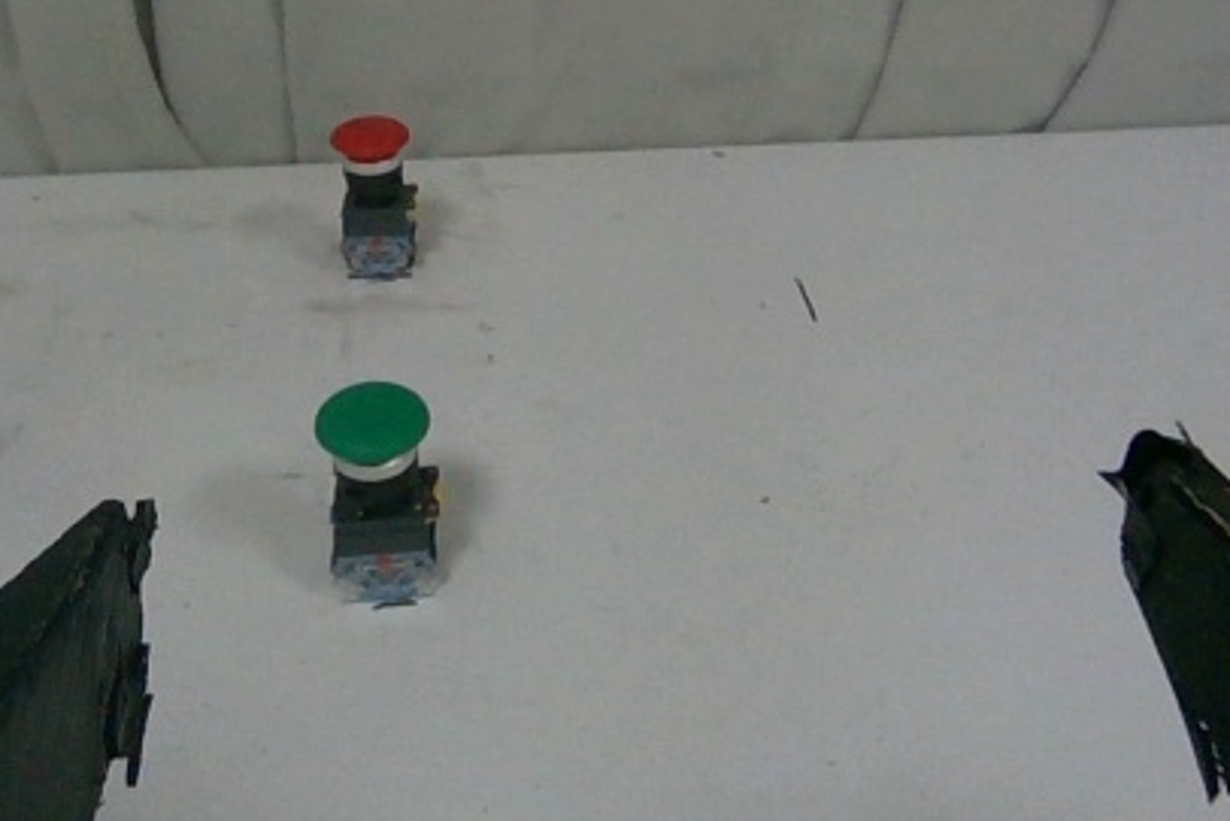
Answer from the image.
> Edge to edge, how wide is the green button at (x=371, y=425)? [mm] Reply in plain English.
The green button at (x=371, y=425) is approximately 37 millimetres in width.
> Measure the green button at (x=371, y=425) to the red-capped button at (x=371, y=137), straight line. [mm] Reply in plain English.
The distance separating the green button at (x=371, y=425) and the red-capped button at (x=371, y=137) is roughly 214 millimetres.
